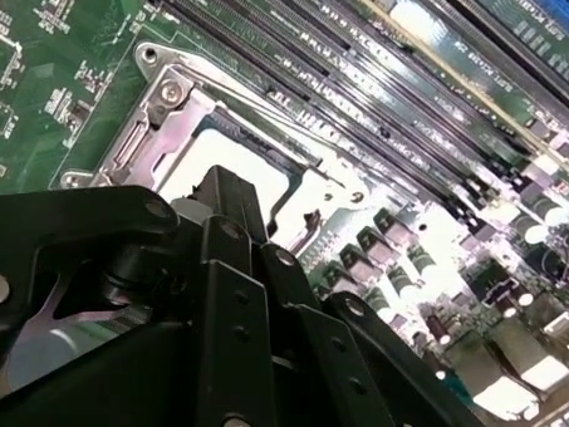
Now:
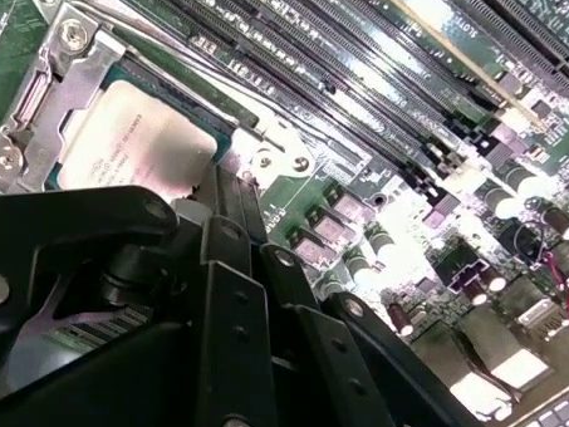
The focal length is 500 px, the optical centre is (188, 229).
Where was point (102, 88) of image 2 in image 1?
[193, 135]
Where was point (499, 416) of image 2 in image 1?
[527, 415]
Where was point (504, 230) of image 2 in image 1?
[530, 252]
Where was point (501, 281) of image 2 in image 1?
[529, 297]
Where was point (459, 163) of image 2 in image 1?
[494, 197]
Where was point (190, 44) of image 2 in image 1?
[267, 98]
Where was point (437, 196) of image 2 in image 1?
[477, 226]
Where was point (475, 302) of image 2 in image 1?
[506, 314]
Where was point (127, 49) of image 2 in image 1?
[217, 104]
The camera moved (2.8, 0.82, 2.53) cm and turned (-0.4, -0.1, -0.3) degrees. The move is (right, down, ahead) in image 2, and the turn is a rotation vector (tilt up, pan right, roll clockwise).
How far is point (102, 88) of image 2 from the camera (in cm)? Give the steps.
Match in image 1: (193, 135)
Lens distortion: small
Corrected for the turn = (193, 135) rotated by (0.4, 0.1, 0.3) degrees = (194, 131)
Disparity in x = 194 − 102 = 92 px
Pixels from centre = 194 − 188 = 6 px
Depth = (focal length × move right − pixels from centre × move ahead) / disparity = (500 × 2.8 − 6 × 2.53) / 92 = (1400 − 15.18) / 92 = 1384.82 / 92 = 15.1 cm
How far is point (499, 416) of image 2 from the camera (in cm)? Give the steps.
Match in image 1: (527, 415)
Lens distortion: too large to triangulate
Estimated depth ≈ 18.4 cm
